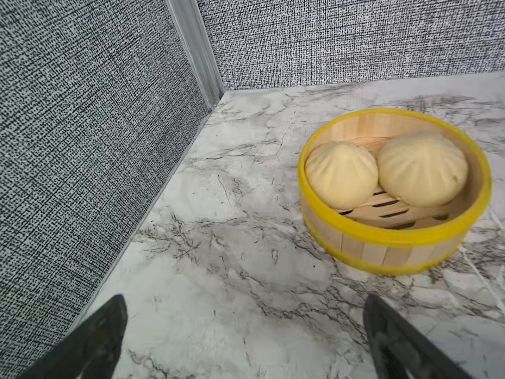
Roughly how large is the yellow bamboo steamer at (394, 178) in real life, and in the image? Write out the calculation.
Actual size ≈ 16.5 cm
Opposite edges: (394, 109), (394, 275)
Size in pixels = 275 - 109 = 166 px
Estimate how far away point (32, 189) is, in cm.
29.2
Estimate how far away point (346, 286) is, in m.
0.22
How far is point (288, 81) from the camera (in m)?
0.51
